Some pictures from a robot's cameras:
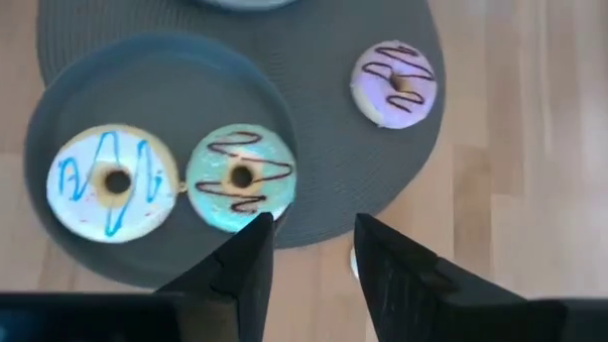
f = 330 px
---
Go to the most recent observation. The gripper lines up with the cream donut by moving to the left.
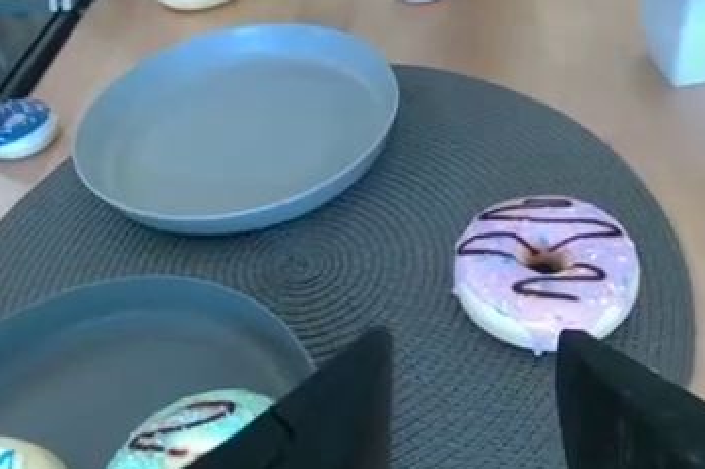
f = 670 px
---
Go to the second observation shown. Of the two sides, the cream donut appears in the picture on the right.
